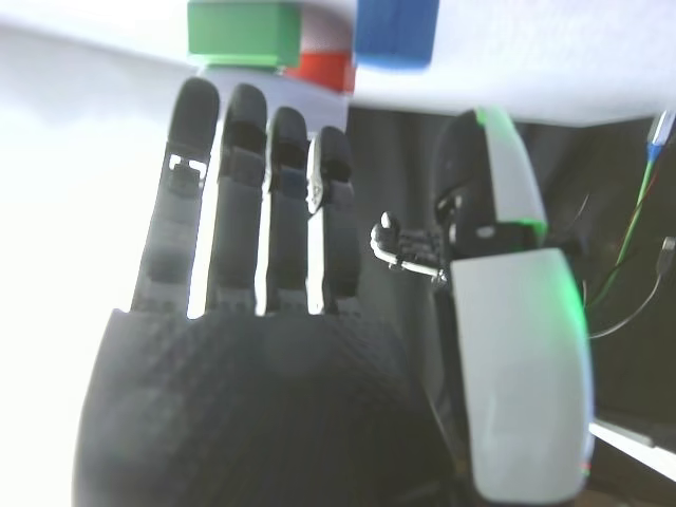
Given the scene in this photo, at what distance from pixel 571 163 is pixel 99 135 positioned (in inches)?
39.26

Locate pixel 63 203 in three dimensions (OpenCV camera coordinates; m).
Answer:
(-0.368, -0.098, 0.444)

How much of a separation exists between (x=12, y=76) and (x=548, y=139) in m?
1.05

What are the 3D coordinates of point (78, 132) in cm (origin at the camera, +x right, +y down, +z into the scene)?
(-34.3, -18.6, 43.5)

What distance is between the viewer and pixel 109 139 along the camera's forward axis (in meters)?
0.46

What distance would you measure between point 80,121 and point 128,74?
89 millimetres

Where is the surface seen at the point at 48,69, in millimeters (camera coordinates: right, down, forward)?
(-351, -245, 393)

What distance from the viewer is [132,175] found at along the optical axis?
1.615 ft

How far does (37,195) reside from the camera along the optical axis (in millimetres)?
422

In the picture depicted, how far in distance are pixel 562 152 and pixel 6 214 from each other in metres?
1.10

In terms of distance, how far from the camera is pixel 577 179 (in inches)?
34.77

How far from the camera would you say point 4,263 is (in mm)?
415

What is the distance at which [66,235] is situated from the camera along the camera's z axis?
1.490 feet

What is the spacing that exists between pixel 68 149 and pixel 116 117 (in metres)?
0.07

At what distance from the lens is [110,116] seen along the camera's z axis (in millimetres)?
455

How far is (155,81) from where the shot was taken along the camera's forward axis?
0.48 metres

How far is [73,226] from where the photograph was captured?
0.46 m

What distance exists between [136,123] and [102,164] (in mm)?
74
